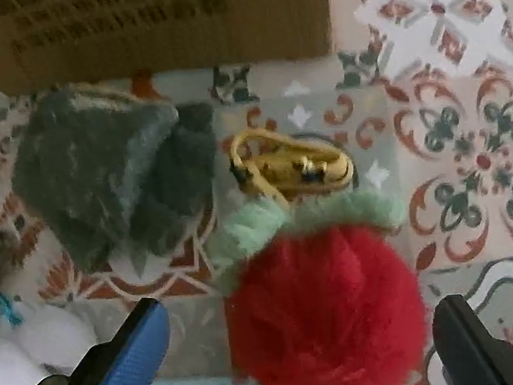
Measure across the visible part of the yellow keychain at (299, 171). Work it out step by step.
Real span: about 6.0 cm
Edges: (228, 156), (352, 182)
Span in pixels = sqrt((352 - 228)^2 + (182 - 156)^2) = 127 px
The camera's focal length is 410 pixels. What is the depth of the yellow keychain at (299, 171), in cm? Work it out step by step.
Depth = focal length * real span / span in pixels = 410 * 6.0 / 127 = 19.4 cm
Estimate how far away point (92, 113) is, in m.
0.18
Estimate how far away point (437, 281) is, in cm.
18.4
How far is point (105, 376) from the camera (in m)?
0.07
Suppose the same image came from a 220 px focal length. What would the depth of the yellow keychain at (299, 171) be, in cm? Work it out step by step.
Depth = focal length * real span / span in pixels = 220 * 6.0 / 127 = 10.4 cm
